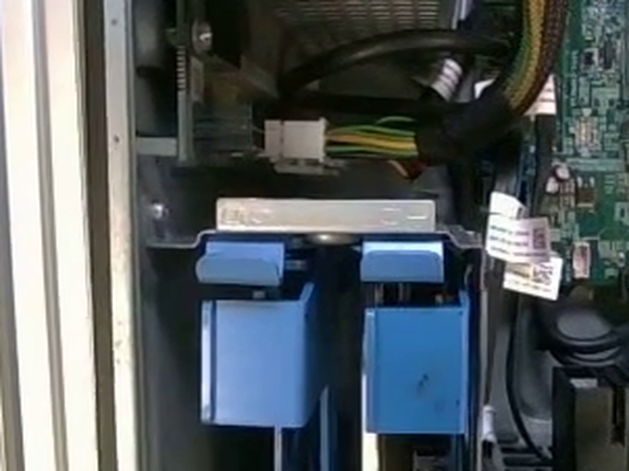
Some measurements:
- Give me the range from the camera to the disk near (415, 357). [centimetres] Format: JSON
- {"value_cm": 16.5}
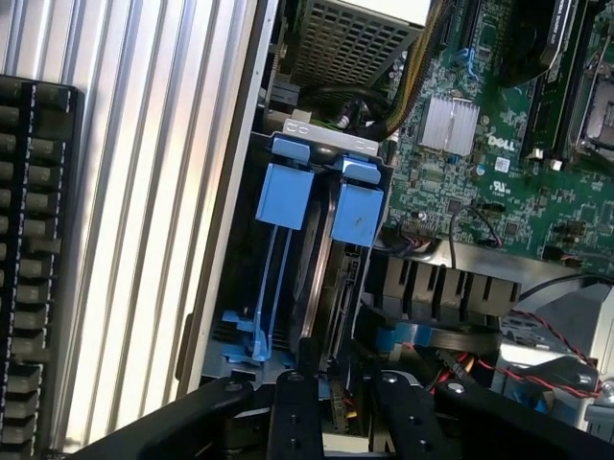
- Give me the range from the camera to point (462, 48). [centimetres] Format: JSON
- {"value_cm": 31.3}
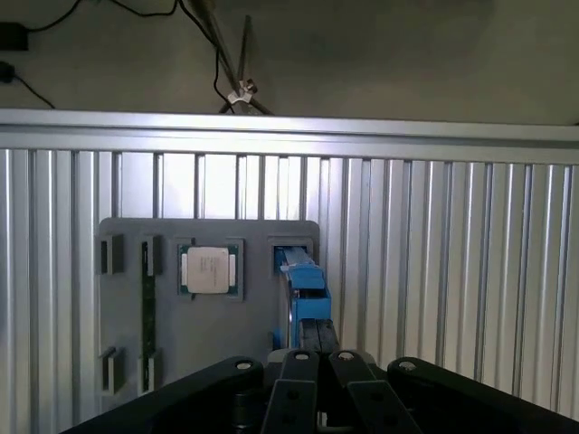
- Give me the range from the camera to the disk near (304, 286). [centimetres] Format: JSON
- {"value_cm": 17.7}
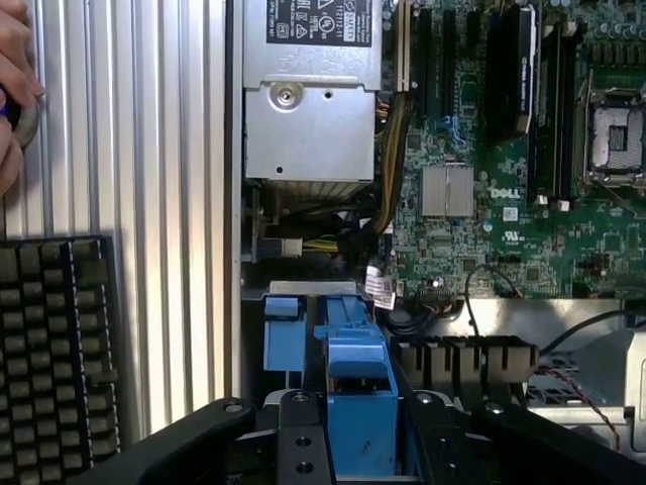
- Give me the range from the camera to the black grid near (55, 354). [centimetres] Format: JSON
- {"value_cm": 32.3}
